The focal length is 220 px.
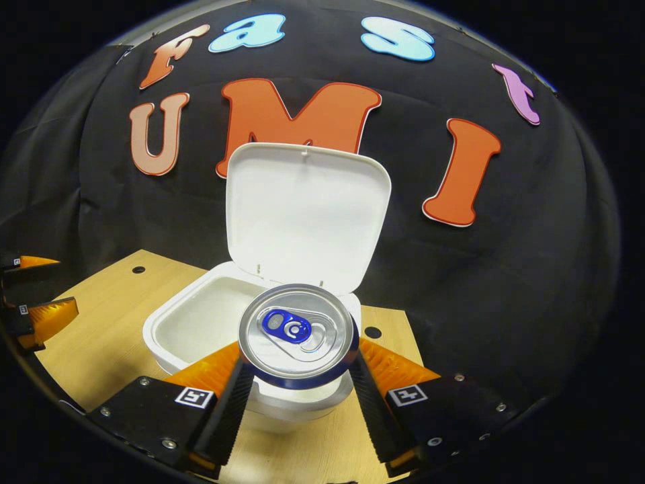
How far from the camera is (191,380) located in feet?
0.231

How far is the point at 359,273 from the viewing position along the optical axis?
258mm

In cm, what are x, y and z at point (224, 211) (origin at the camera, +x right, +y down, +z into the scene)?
(-26.3, -9.6, 53.2)

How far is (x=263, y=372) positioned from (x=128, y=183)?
0.875m

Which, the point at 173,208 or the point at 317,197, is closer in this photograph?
the point at 317,197

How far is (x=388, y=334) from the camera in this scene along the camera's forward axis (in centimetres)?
51.8

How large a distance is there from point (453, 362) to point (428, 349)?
0.378 feet

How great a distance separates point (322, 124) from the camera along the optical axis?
1.279 ft

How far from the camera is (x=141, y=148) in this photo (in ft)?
1.485

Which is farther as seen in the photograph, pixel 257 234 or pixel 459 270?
pixel 459 270

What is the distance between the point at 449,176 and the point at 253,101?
47.9 centimetres

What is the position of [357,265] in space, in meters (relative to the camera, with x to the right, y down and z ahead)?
(0.043, 0.031, 0.255)

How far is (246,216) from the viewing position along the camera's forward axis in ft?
0.860

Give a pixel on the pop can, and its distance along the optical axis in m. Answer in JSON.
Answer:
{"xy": [297, 334], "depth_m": 0.105}

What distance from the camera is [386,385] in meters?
0.078

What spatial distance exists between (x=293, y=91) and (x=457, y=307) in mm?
781

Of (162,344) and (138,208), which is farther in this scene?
(138,208)

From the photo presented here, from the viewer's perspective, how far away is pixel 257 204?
252mm
